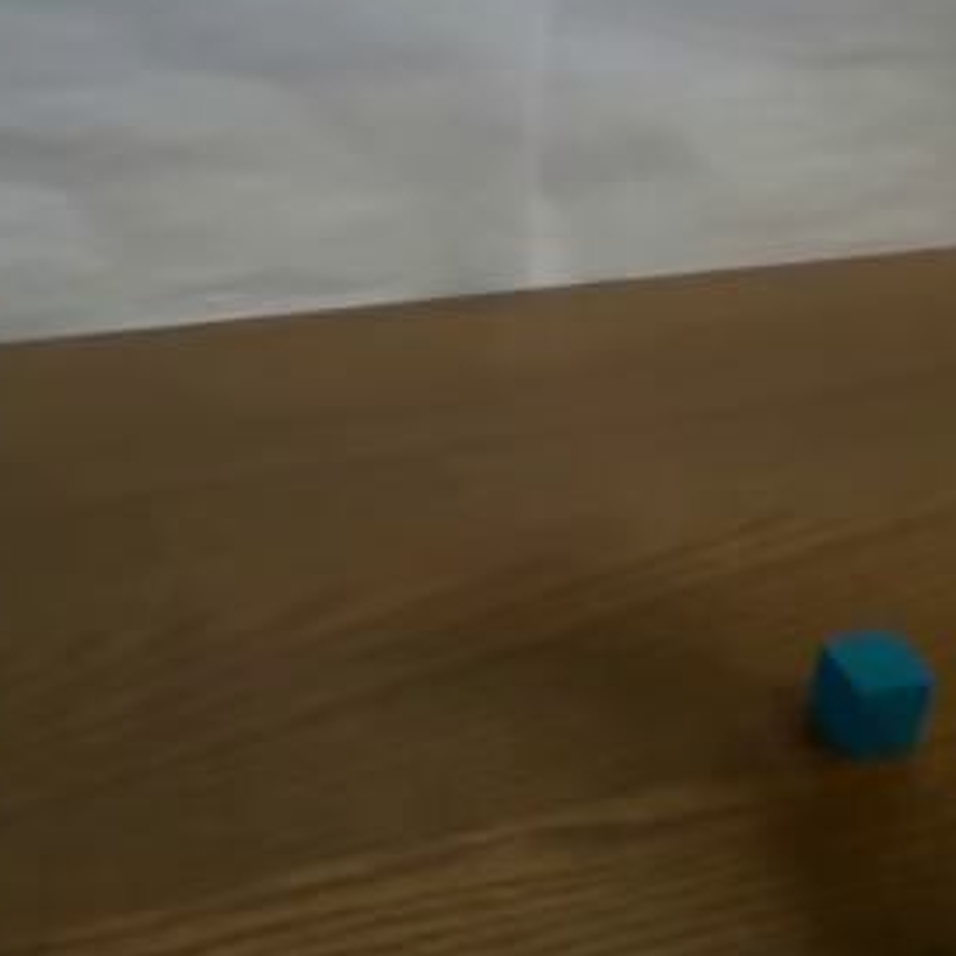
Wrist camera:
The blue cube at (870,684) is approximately 3.5 cm in width.
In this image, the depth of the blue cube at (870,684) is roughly 34.8 cm.
